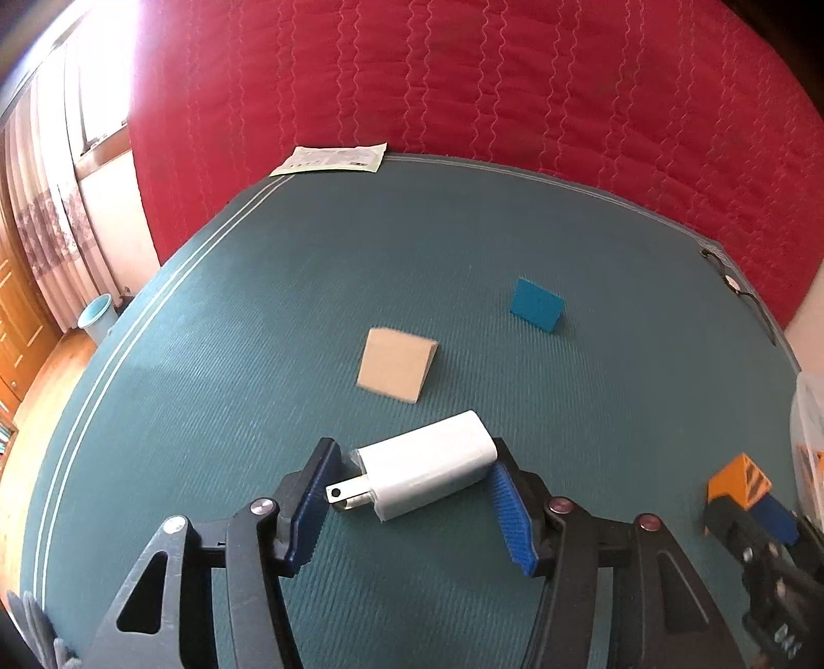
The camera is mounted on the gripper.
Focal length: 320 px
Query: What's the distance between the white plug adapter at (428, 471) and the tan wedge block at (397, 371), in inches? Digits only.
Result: 2.3
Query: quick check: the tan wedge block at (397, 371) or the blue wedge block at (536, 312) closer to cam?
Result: tan wedge block
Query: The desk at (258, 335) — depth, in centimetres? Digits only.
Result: 16.4
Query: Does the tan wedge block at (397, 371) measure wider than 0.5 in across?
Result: yes
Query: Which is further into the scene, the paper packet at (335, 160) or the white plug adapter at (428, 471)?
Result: paper packet
